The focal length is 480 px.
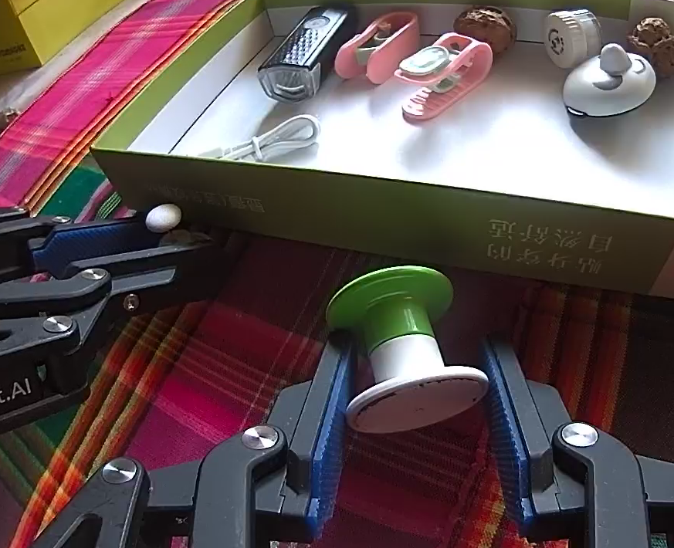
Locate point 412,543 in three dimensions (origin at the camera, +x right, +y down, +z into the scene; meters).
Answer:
(0.016, 0.067, 0.103)

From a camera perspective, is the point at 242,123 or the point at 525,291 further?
the point at 242,123

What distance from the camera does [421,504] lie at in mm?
108

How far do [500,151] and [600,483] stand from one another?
132 mm

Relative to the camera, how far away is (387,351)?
106 mm

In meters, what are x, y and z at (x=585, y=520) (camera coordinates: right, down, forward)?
(0.036, 0.040, 0.059)

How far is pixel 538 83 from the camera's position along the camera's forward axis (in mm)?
183

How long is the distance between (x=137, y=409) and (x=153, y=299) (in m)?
0.042

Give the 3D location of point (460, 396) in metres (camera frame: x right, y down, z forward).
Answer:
(0.027, 0.027, 0.100)

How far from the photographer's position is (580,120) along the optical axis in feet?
0.543

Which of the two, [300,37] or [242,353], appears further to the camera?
[300,37]

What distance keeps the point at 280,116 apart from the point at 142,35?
0.216 metres

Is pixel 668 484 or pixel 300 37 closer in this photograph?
pixel 668 484

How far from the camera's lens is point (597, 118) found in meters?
0.164

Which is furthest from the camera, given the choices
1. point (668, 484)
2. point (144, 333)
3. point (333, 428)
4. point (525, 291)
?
point (144, 333)

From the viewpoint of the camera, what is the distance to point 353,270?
153 millimetres

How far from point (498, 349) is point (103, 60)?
36.6cm

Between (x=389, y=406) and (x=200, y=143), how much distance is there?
0.159 metres

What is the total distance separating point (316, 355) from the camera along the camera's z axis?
139 mm

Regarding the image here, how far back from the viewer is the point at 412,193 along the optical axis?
4.70 inches

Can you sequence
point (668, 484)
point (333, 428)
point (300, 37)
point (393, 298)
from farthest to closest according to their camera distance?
point (300, 37) > point (393, 298) > point (333, 428) > point (668, 484)

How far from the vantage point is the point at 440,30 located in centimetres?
21.6

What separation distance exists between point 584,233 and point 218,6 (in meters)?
0.332
